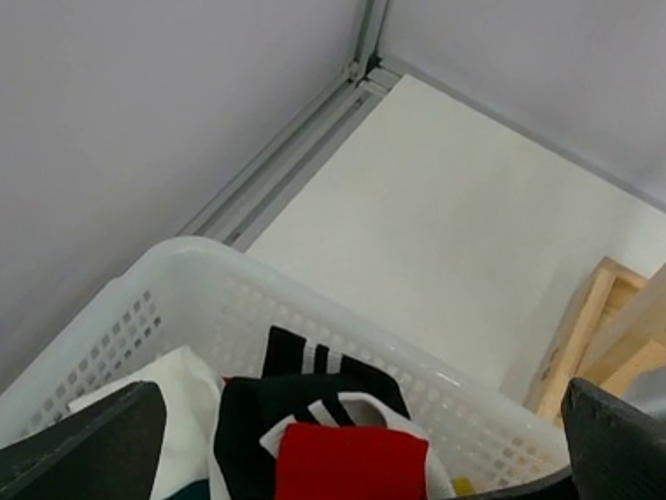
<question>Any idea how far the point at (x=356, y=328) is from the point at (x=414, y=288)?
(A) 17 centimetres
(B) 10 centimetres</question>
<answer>A</answer>
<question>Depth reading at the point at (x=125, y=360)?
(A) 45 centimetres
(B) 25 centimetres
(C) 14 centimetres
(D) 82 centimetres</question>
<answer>A</answer>
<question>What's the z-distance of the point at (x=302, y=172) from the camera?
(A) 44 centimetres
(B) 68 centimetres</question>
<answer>B</answer>
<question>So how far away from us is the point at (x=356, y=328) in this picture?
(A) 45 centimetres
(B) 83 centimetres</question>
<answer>A</answer>
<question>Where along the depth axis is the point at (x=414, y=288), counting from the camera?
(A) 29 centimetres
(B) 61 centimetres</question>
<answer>B</answer>
